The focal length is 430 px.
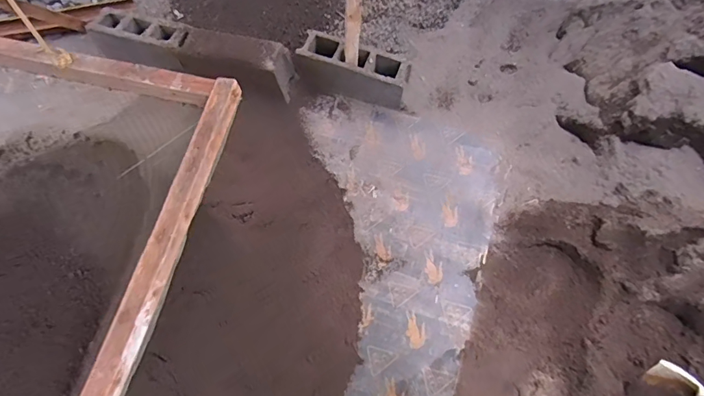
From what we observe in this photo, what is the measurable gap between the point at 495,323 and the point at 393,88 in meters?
0.812

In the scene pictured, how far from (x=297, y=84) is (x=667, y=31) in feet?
3.717

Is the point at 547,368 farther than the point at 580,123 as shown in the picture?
No

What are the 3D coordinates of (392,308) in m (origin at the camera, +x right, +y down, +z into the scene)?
(0.121, 0.328, 1.270)

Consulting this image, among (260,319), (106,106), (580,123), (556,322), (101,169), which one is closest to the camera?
(101,169)

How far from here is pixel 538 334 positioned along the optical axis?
4.030 ft

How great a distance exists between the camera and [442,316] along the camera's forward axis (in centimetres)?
125.8

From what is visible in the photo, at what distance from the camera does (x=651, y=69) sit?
3.921ft

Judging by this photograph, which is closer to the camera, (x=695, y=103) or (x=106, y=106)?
(x=695, y=103)

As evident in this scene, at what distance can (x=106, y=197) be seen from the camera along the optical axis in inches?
34.55

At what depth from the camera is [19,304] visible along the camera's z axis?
2.582 ft

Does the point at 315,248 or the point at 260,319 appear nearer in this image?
the point at 260,319

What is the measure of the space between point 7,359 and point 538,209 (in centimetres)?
135.3

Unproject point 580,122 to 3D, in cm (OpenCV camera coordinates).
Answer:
(72.4, -24.0, 135.0)

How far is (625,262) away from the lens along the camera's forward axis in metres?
1.186

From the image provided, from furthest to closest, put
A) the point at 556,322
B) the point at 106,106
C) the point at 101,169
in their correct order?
1. the point at 106,106
2. the point at 556,322
3. the point at 101,169

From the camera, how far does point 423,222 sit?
138.0 centimetres

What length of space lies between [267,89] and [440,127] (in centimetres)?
61.9

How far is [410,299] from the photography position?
4.201 ft

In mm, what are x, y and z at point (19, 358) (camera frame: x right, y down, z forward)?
(-577, 278, 741)

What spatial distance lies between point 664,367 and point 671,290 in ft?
0.689

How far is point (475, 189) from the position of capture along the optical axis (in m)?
1.411

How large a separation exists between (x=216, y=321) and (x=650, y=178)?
1248 millimetres
